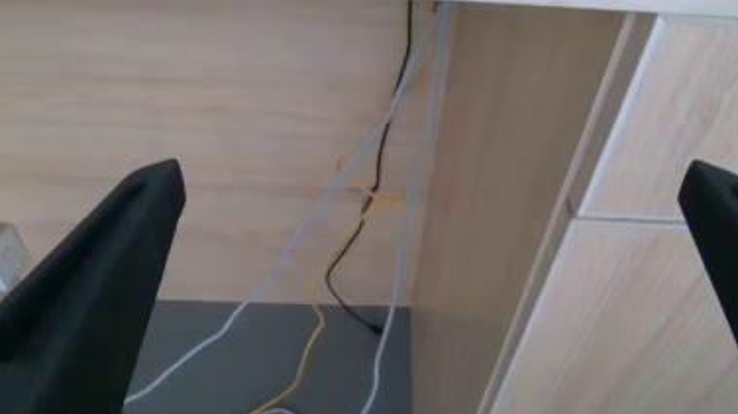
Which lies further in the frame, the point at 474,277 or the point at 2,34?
the point at 2,34

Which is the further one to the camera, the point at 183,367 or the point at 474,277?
the point at 183,367

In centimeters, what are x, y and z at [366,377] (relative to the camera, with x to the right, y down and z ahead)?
(-0.5, 31.1, 117.0)

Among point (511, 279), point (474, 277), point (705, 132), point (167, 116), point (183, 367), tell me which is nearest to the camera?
point (705, 132)

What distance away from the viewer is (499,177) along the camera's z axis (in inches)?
21.36

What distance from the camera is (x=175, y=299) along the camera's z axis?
1270mm

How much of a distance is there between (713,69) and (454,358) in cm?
54.0

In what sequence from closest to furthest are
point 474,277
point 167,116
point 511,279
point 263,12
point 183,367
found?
1. point 511,279
2. point 474,277
3. point 263,12
4. point 167,116
5. point 183,367

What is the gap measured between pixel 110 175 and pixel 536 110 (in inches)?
31.64

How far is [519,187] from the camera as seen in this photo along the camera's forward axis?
478mm

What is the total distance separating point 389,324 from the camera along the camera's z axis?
122.3cm

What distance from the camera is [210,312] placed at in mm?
1240

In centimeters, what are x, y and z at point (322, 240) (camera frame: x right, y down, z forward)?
(-8.0, 6.0, 113.8)

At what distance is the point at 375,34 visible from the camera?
2.755 ft

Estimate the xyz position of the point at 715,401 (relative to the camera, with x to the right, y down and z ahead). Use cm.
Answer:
(26.7, 15.0, 48.7)

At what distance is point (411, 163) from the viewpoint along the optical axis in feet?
3.258

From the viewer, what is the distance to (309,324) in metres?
1.224

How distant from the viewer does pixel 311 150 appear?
0.987 meters

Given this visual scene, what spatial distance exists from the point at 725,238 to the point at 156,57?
86.7 cm

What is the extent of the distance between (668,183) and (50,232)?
1099 millimetres

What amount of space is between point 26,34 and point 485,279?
0.689 metres

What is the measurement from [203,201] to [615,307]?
81.0cm

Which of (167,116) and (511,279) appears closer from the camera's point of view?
(511,279)
